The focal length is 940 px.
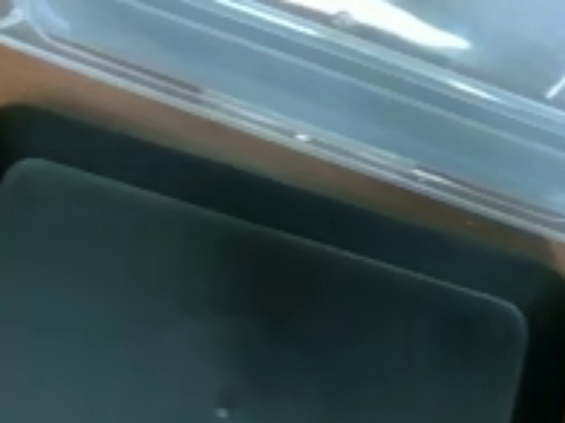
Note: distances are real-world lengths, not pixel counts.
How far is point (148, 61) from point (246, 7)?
0.10 meters

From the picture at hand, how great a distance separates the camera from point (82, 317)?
0.40 m

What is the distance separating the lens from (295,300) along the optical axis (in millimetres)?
414

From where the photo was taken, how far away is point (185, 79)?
0.43 m

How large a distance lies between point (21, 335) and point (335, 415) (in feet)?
0.45

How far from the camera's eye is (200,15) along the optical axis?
14.47 inches

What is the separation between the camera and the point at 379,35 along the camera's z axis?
460 mm

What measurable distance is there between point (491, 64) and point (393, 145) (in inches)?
2.96

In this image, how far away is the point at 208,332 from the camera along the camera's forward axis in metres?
0.41

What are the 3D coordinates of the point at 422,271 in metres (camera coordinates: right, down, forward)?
(0.063, 0.028, 0.424)

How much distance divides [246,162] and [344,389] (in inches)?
4.44

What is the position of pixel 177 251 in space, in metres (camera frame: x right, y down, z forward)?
(-0.046, 0.018, 0.415)

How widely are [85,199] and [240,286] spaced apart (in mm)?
78

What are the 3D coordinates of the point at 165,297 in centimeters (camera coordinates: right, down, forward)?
(-5.1, 3.8, 40.8)

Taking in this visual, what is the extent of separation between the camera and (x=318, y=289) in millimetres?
417

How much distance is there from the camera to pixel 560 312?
416 millimetres

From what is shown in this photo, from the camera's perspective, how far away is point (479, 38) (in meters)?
0.47

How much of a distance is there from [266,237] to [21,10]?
149mm
